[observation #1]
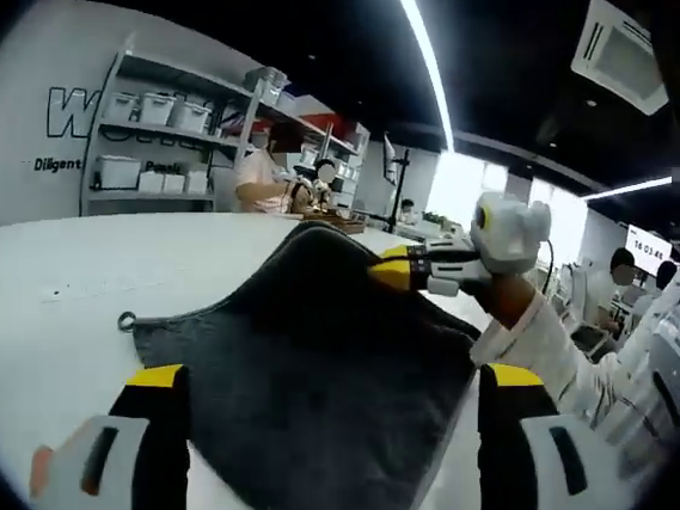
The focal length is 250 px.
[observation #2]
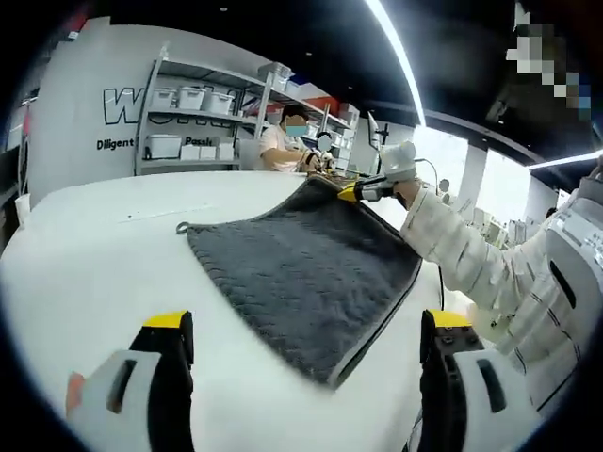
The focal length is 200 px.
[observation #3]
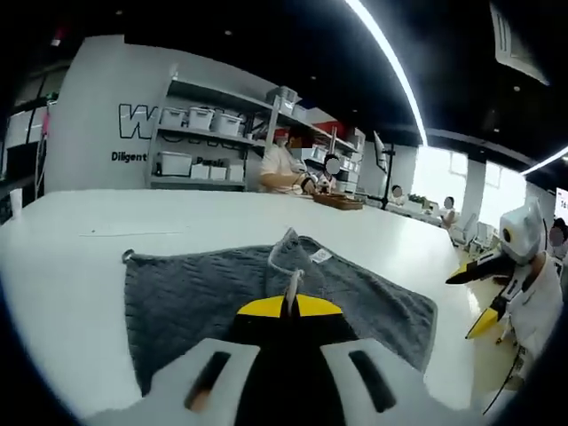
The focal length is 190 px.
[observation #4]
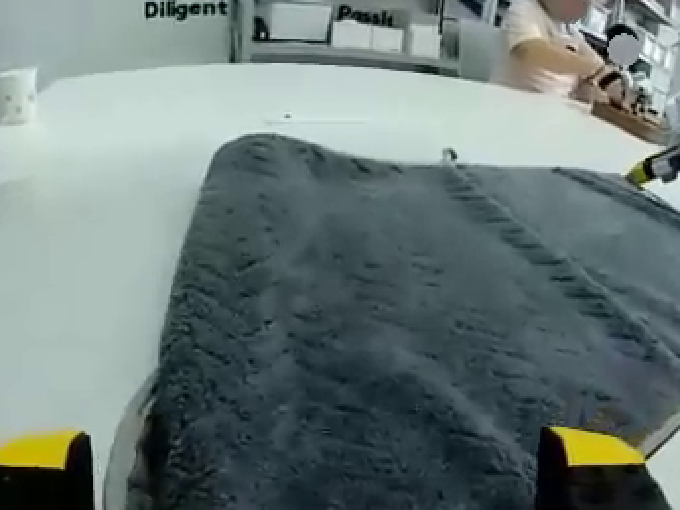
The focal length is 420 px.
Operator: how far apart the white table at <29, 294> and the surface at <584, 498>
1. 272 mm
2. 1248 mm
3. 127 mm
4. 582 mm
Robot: 1
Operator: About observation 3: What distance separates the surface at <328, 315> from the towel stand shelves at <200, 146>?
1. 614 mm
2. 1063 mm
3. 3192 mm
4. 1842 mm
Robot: 3
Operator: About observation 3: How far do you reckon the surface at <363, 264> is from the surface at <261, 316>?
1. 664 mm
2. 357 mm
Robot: 2
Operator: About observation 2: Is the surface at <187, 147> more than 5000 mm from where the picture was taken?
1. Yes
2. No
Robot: 2
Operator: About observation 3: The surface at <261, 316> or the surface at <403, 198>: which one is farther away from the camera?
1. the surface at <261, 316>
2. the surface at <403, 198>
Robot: 2
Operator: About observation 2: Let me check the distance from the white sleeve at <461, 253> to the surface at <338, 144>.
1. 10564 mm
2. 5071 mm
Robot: 2
